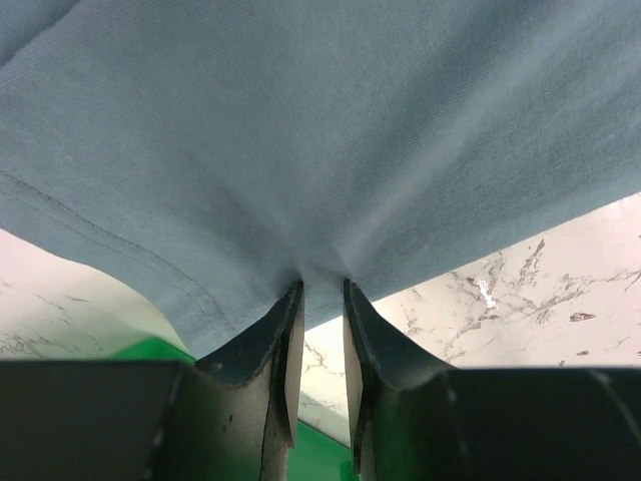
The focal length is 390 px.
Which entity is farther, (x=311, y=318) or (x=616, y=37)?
(x=311, y=318)

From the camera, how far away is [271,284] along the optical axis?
158mm

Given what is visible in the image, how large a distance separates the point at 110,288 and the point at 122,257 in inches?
0.93

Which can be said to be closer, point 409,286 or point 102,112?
point 102,112

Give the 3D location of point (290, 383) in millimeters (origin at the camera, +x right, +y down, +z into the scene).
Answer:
(-11, 43, 120)

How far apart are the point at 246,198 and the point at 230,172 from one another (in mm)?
11

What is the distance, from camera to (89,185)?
0.127m

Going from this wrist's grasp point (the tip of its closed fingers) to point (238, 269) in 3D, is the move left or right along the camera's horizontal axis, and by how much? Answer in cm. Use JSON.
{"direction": "left", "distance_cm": 3.3}

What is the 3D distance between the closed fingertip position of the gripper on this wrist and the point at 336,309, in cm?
2.1

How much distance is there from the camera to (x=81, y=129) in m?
0.114

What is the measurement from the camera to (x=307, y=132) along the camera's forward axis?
11.5 cm

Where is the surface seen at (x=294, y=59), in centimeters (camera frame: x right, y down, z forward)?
(-0.8, -4.7, 10.1)

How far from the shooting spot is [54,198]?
0.131m

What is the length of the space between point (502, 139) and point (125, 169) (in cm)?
11.7

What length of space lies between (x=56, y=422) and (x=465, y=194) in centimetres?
12.1

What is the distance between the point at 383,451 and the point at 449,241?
0.289 ft

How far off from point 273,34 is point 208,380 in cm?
8.6

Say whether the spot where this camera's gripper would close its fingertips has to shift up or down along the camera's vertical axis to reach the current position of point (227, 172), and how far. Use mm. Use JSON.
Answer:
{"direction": "up", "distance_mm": 41}

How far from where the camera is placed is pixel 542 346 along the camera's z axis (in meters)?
0.190

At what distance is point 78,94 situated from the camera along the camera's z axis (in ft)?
0.352

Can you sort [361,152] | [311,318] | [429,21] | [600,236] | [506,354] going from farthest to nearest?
[506,354]
[311,318]
[600,236]
[361,152]
[429,21]

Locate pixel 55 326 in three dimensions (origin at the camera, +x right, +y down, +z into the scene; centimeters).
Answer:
(-12.7, 3.9, 18.2)

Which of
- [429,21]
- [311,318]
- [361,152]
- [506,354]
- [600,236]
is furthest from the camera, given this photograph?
[506,354]

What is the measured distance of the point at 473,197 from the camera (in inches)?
5.04

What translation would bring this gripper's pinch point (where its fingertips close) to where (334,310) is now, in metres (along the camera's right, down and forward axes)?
(0.005, 0.010, 0.018)

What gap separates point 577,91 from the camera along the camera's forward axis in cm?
10.4
